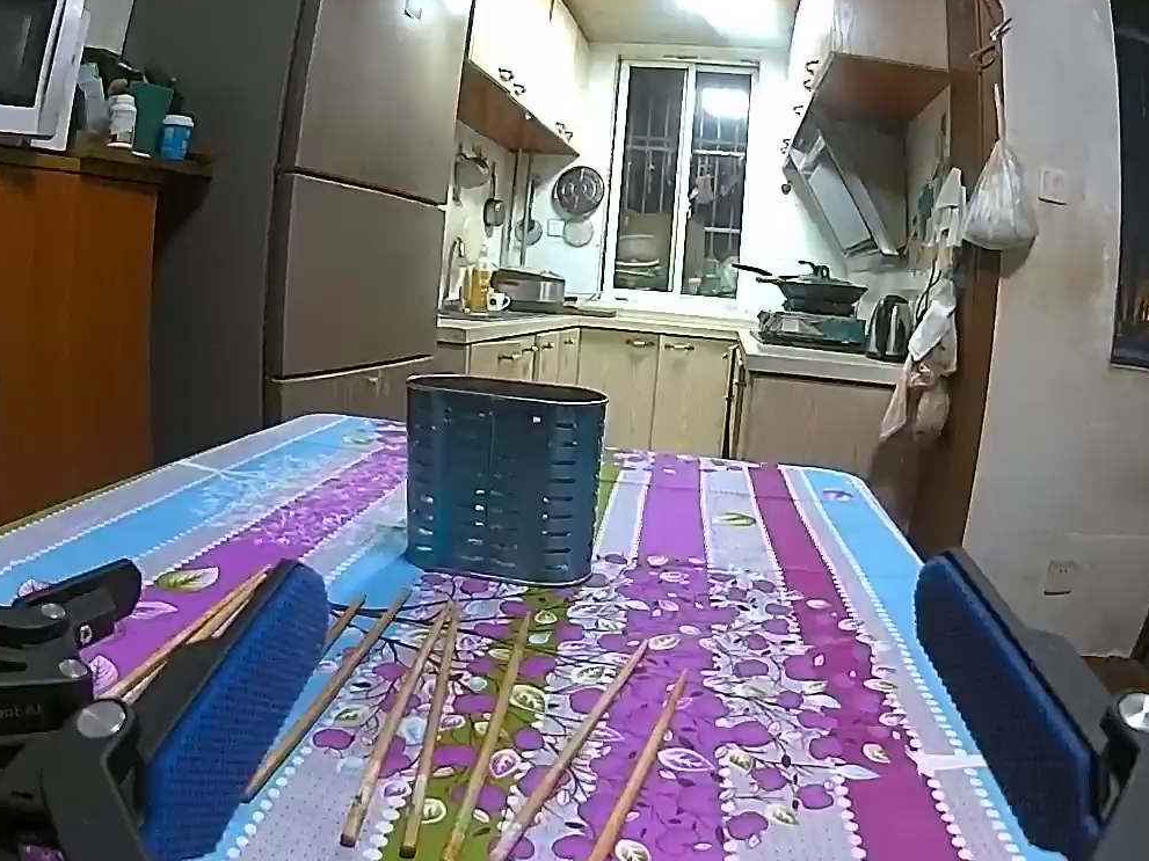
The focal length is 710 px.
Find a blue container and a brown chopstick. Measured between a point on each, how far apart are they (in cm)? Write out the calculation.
Blue container: at (500, 455), depth ~ 50.2 cm
Brown chopstick: at (525, 816), depth ~ 25.9 cm
Gap across the image ~ 13.7 cm
Depth gap = 50.2 - 25.9 = 24.3 cm
Total distance = sqrt(gap across the image**2 + depth gap**2) = sqrt(13.7**2 + 24.3**2) = 27.9 cm
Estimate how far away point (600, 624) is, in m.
0.463
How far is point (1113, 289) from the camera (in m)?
1.496
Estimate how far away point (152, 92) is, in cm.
96.2
